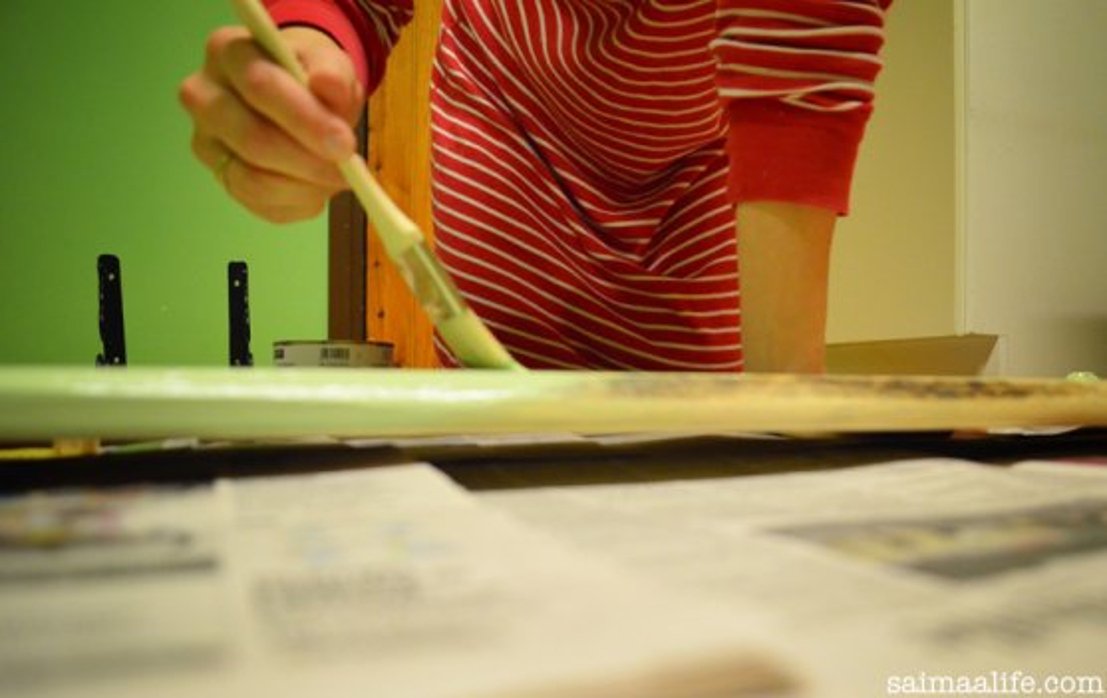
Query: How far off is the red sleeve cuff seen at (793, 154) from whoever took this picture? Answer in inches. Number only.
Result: 26.7
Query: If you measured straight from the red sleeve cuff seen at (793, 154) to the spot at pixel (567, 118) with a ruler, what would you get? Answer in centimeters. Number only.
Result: 30.0
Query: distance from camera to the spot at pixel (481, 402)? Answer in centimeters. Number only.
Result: 48.6
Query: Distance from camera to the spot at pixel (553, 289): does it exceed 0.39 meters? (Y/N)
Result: Y
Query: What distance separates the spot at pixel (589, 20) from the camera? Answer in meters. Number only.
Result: 0.855
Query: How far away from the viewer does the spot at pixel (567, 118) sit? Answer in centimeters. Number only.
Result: 91.9
